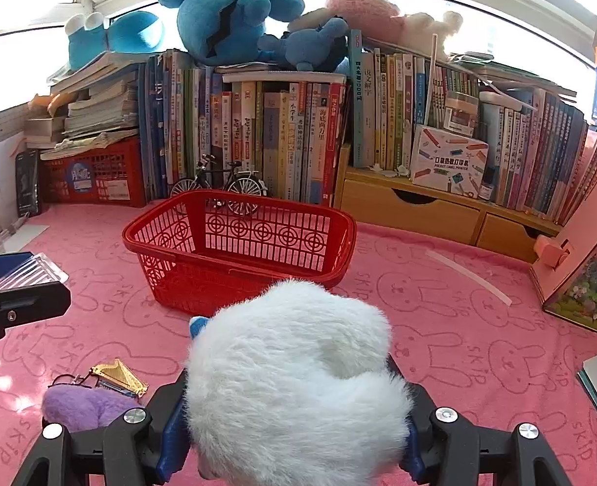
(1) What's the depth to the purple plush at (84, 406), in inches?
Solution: Around 5.2 in.
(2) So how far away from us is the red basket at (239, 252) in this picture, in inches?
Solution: The depth is 15.2 in.
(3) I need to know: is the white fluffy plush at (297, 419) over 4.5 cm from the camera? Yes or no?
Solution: yes
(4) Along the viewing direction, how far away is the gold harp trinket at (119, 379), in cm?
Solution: That's 20.8 cm.
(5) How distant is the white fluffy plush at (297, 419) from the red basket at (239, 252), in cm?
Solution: approx 33.2 cm
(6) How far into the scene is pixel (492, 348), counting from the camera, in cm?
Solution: It's roughly 27.1 cm from the lens.
